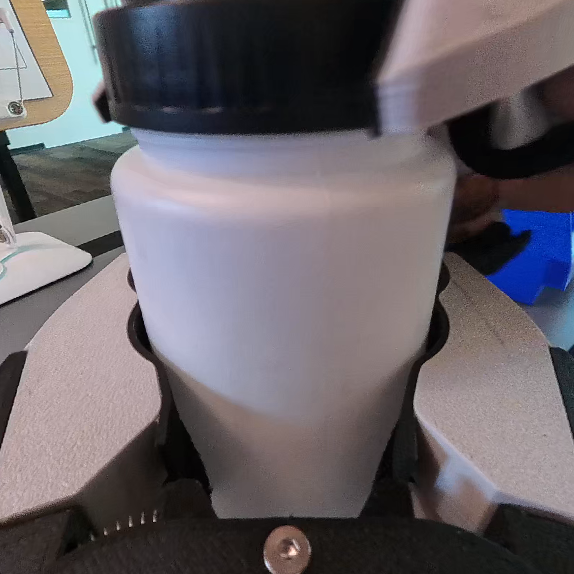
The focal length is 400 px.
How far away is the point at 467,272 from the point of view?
0.109 metres

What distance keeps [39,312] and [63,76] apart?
25.0 centimetres

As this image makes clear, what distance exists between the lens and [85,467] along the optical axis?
0.209 feet

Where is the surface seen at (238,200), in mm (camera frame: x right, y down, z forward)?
(-7, -13, 57)

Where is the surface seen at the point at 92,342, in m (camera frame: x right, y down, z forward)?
(-0.043, 0.012, 0.088)

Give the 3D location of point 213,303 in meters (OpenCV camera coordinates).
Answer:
(-0.012, 0.003, 0.067)

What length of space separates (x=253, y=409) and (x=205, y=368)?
0.49 inches

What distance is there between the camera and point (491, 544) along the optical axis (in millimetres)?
50

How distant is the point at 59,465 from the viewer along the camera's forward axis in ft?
0.211

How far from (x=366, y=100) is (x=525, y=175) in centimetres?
5.5

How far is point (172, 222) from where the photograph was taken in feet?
0.202

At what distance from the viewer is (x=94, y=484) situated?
0.062 m

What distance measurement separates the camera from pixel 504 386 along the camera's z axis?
0.250 ft

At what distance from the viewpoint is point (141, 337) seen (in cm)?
9.4

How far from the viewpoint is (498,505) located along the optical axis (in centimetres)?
5.9

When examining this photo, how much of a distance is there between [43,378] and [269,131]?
66mm
